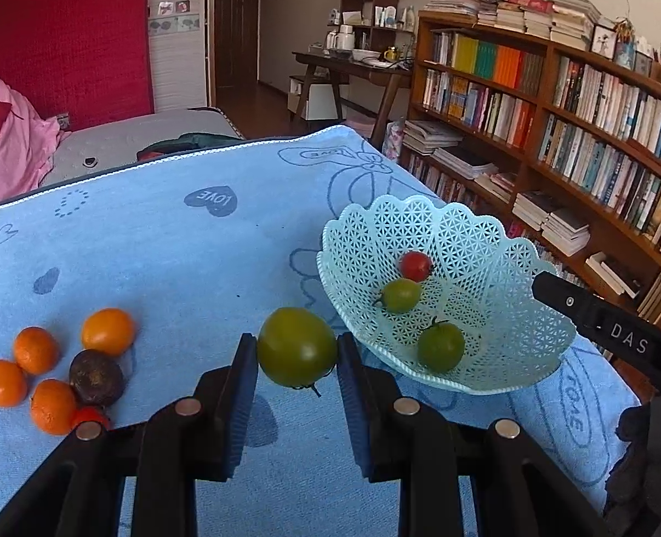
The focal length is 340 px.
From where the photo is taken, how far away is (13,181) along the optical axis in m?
0.869

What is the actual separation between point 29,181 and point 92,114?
1614 millimetres

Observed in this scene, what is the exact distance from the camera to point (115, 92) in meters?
2.132

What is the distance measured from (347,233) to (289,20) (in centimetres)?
426.9

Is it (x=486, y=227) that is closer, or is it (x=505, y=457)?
(x=505, y=457)

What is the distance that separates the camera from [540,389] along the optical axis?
0.227 m

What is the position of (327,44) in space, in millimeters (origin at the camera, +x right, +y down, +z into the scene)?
(15, -1576, 2011)

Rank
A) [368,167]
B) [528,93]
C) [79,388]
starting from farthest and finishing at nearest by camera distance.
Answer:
[528,93] > [368,167] > [79,388]

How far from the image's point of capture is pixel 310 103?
8.657 ft

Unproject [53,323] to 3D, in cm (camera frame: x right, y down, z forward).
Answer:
(-23.5, 5.0, 21.4)

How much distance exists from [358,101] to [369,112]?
26.4 cm

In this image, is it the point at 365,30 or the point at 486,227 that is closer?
the point at 486,227

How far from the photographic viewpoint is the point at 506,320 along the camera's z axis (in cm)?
26.8

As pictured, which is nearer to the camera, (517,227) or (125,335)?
(125,335)

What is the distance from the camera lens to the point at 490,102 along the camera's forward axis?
4.325 feet

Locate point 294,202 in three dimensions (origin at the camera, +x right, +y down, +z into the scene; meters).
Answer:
(-0.041, -0.076, 0.384)

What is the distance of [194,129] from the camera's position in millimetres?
1592

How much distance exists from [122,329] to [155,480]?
0.195 meters

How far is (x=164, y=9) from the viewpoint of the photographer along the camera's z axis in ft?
7.050

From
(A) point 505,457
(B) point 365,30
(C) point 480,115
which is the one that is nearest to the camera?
(A) point 505,457

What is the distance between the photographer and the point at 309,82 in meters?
2.490

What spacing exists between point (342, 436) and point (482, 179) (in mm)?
1561

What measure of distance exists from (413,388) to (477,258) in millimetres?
154
